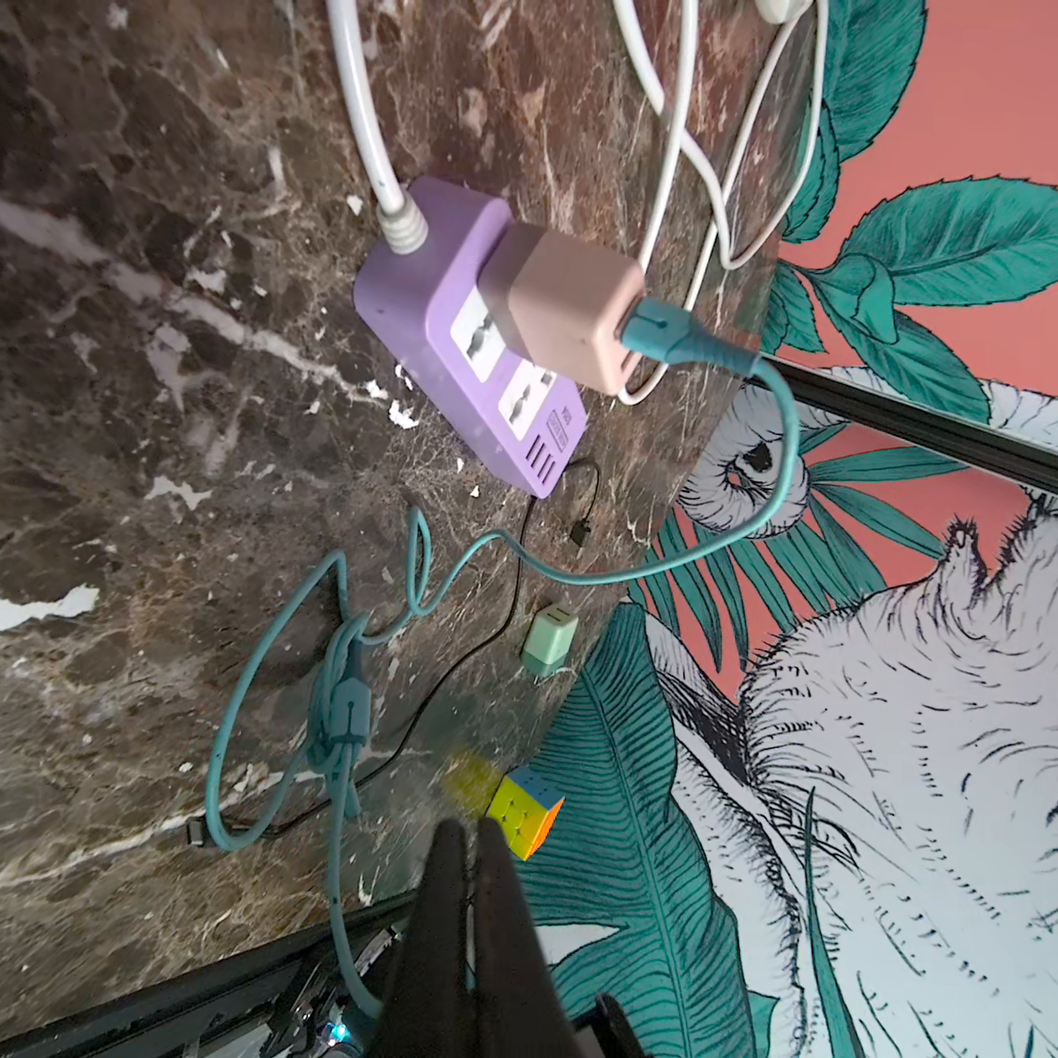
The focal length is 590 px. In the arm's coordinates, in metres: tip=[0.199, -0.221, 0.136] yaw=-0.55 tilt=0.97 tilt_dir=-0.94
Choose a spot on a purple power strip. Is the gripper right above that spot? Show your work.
Purple power strip: at (422, 273)
Going straight down, the gripper lands at: (72, 510)
Gap right in the image ≈ 0.106 m
Gap up in the image ≈ 0.025 m
Image right, in the arm's axes = (cos(yaw), sin(yaw)) = (cos(-0.55), sin(-0.55)) = (0.853, -0.523)
Image up, in the arm's axes = (-sin(yaw), cos(yaw)) = (0.523, 0.853)
Move = gap right × image right + gap up × image up = 0.106 × (0.853, -0.523) + 0.025 × (0.523, 0.853) = (0.103, -0.034) m
Target = tip + move = (0.199, -0.221) + (0.103, -0.034) = (0.302, -0.255) m
Length of the move = √(0.103² + (-0.034)²) = 0.108 m
Lined up (within 0.02 m)? 0.108 ≥ 0.02, so no
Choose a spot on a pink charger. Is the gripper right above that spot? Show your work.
Pink charger: at (571, 301)
Going straight down, the gripper lands at: (72, 510)
Gap right in the image ≈ 0.122 m
Gap up in the image ≈ 0.022 m
Image right, in the arm's axes = (cos(yaw), sin(yaw)) = (cos(-0.55), sin(-0.55)) = (0.853, -0.523)
Image up, in the arm's axes = (-sin(yaw), cos(yaw)) = (0.523, 0.853)
Move = gap right × image right + gap up × image up = 0.122 × (0.853, -0.523) + 0.022 × (0.523, 0.853) = (0.116, -0.045) m
Target = tip + move = (0.199, -0.221) + (0.116, -0.045) = (0.315, -0.266) m
Length of the move = √(0.116² + (-0.045)²) = 0.124 m
Lined up (within 0.02 m)? 0.124 ≥ 0.02, so no
